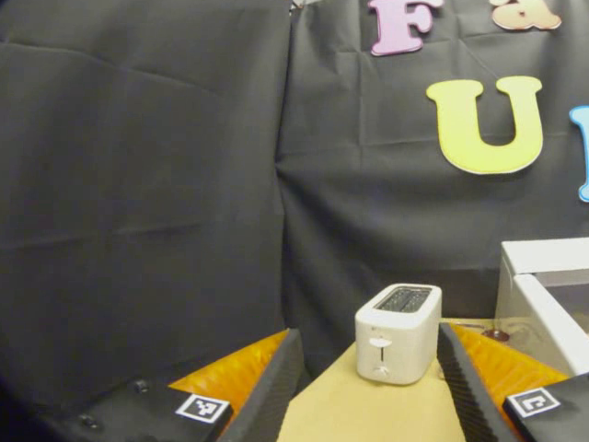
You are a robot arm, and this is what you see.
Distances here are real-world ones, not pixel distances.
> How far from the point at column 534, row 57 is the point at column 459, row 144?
About 44.2 centimetres
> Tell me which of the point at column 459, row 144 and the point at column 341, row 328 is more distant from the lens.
The point at column 341, row 328
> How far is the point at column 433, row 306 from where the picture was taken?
About 49.2 centimetres
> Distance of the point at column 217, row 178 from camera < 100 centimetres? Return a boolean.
True
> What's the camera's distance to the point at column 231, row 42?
About 77.2 centimetres
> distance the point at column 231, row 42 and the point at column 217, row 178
About 50.3 centimetres
